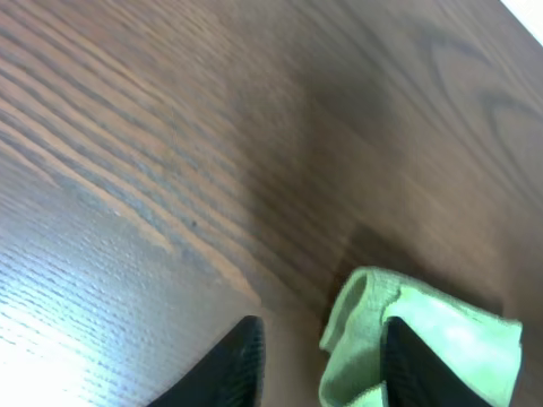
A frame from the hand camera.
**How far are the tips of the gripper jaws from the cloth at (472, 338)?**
20.1 centimeters

